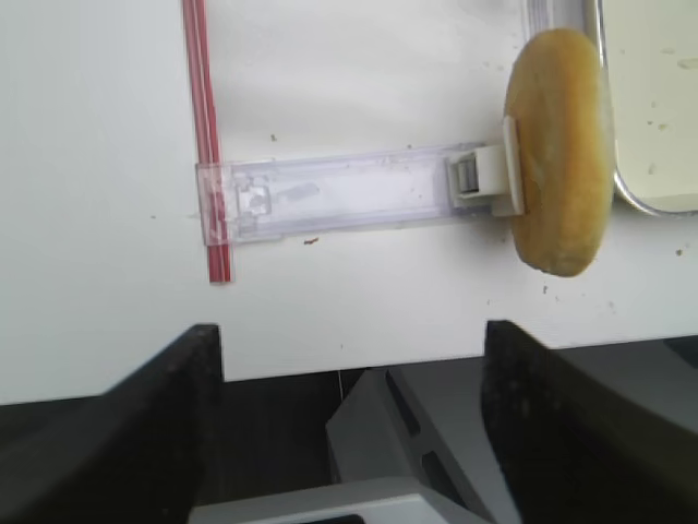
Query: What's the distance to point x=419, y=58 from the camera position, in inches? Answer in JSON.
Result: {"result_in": 10.3}
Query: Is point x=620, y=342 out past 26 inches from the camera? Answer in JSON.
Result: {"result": false}
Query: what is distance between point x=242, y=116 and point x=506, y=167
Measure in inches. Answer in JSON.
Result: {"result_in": 4.9}
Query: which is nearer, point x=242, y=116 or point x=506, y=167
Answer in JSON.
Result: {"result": "point x=506, y=167"}
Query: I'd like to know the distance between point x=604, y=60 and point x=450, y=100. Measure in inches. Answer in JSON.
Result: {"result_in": 3.0}
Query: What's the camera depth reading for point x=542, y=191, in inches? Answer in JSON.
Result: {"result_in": 7.6}
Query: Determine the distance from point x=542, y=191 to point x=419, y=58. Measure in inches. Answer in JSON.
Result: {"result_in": 4.1}
